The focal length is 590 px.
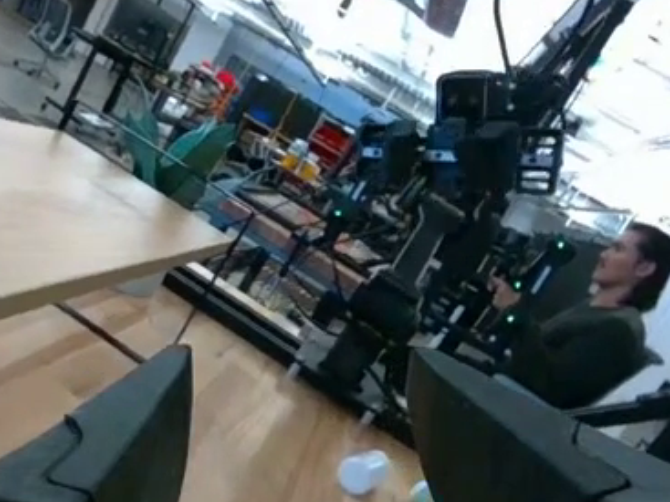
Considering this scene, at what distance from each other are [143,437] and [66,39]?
5.052m

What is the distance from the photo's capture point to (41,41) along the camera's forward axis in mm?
4356

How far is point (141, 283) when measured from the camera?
0.665m

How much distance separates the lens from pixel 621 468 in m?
0.068

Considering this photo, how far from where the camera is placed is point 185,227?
17.93 inches

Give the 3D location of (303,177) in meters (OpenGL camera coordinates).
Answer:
(-0.127, 0.283, -2.322)

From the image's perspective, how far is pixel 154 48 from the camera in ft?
14.128

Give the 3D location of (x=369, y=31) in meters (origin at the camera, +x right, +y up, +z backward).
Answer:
(0.236, 1.577, -4.387)

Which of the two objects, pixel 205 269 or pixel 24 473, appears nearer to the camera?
pixel 24 473

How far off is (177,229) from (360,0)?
4315 mm

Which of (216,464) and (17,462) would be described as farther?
(216,464)

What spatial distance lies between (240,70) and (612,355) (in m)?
3.391

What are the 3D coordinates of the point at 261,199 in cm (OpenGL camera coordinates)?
(-25.2, 17.3, -200.9)

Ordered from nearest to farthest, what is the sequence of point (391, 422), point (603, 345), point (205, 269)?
point (391, 422), point (205, 269), point (603, 345)

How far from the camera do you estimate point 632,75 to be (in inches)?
164.93

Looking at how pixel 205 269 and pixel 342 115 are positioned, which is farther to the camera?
pixel 342 115

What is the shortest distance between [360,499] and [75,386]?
278 millimetres

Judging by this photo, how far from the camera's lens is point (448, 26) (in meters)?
4.247

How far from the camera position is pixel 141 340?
57.5cm

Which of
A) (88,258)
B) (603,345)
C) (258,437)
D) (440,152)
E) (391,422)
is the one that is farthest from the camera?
(603,345)

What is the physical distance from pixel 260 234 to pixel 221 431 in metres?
1.328

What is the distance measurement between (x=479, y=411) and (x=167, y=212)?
1.358 feet

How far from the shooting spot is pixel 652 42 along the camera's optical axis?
410.6cm
